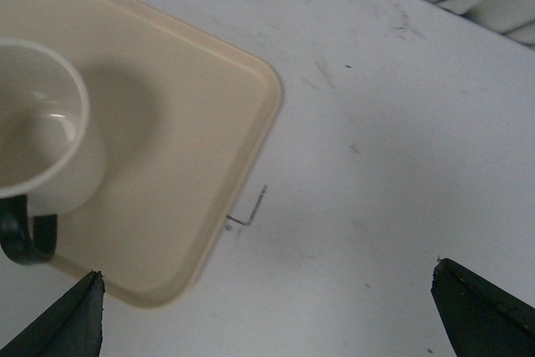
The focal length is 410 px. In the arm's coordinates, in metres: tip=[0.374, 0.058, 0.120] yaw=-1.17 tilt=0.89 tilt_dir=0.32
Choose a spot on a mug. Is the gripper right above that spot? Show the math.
Mug: pixel (3, 130)
Spot straight below the gripper: (198, 312)
Error right in the image ≈ -0.150 m
Error up in the image ≈ 0.125 m
Image right, in the arm's axes = (cos(yaw), sin(yaw)) = (cos(-1.17), sin(-1.17)) = (0.390, -0.921)
Image up, in the arm's axes = (-sin(yaw), cos(yaw)) = (0.921, 0.390)
Move = error right × image right + error up × image up = -0.150 × (0.390, -0.921) + 0.125 × (0.921, 0.390) = (0.057, 0.187) m
New position = tip + move = (0.374, 0.058) + (0.057, 0.187) = (0.431, 0.245) m
Length of the move = √(0.057² + 0.187²) = 0.195 m
Lined up (within 0.02 m)? 0.195 ≥ 0.02, so no
